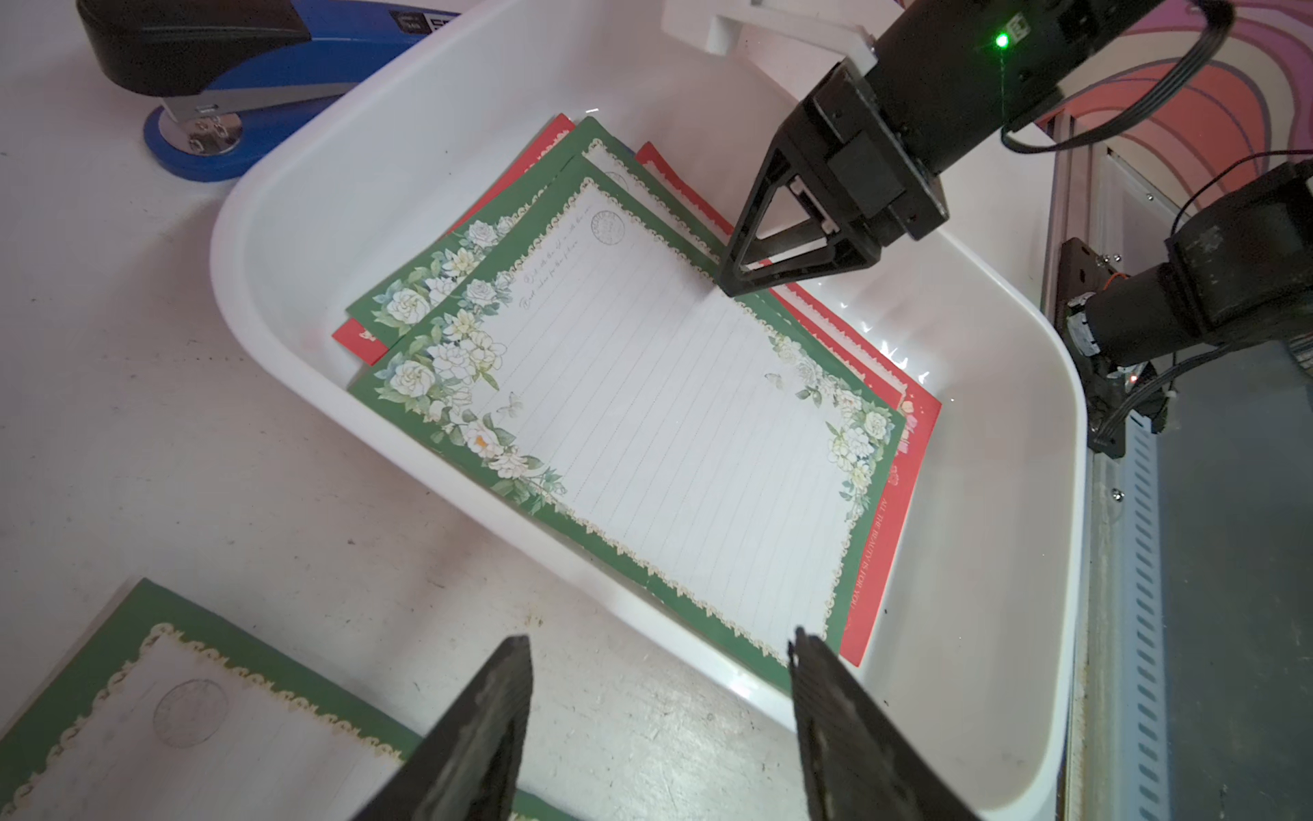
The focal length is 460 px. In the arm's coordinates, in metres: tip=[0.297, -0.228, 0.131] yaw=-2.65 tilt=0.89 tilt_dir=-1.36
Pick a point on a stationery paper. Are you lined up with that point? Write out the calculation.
Stationery paper: pixel (640, 403)
Going straight down, the gripper lands at: (570, 626)
Gap right in the picture ~ 0.029 m
Gap up in the picture ~ 0.099 m
Picture right, in the arm's axes = (cos(yaw), sin(yaw)) = (cos(-2.65), sin(-2.65)) = (-0.882, -0.472)
Picture up, in the arm's axes = (-sin(yaw), cos(yaw)) = (0.472, -0.882)
Move = gap right * picture right + gap up * picture up = 0.029 * (-0.882, -0.472) + 0.099 * (0.472, -0.882) = (0.021, -0.101) m
Goal = tip + move = (0.297, -0.228) + (0.021, -0.101) = (0.318, -0.329) m
Distance to move = sqrt(0.021**2 + (-0.101)**2) = 0.103 m
Lined up (within 0.02 m)? 0.103 >= 0.02, so no
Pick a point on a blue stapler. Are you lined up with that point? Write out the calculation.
Blue stapler: pixel (243, 66)
Going straight down, the gripper lands at: (570, 626)
Gap right in the picture ~ -0.152 m
Gap up in the picture ~ 0.197 m
Picture right, in the arm's axes = (cos(yaw), sin(yaw)) = (cos(-2.65), sin(-2.65)) = (-0.882, -0.472)
Picture up, in the arm's axes = (-sin(yaw), cos(yaw)) = (0.472, -0.882)
Move = gap right * picture right + gap up * picture up = -0.152 * (-0.882, -0.472) + 0.197 * (0.472, -0.882) = (0.227, -0.102) m
Goal = tip + move = (0.297, -0.228) + (0.227, -0.102) = (0.524, -0.330) m
Distance to move = sqrt(0.227**2 + (-0.102)**2) = 0.249 m
Lined up (within 0.02 m)? 0.249 >= 0.02, so no
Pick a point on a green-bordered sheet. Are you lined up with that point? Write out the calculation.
Green-bordered sheet: pixel (403, 297)
Going straight down, the gripper lands at: (570, 626)
Gap right in the picture ~ -0.088 m
Gap up in the picture ~ 0.132 m
Picture right, in the arm's axes = (cos(yaw), sin(yaw)) = (cos(-2.65), sin(-2.65)) = (-0.882, -0.472)
Picture up, in the arm's axes = (-sin(yaw), cos(yaw)) = (0.472, -0.882)
Move = gap right * picture right + gap up * picture up = -0.088 * (-0.882, -0.472) + 0.132 * (0.472, -0.882) = (0.140, -0.075) m
Goal = tip + move = (0.297, -0.228) + (0.140, -0.075) = (0.437, -0.303) m
Distance to move = sqrt(0.140**2 + (-0.075)**2) = 0.159 m
Lined up (within 0.02 m)? 0.159 >= 0.02, so no
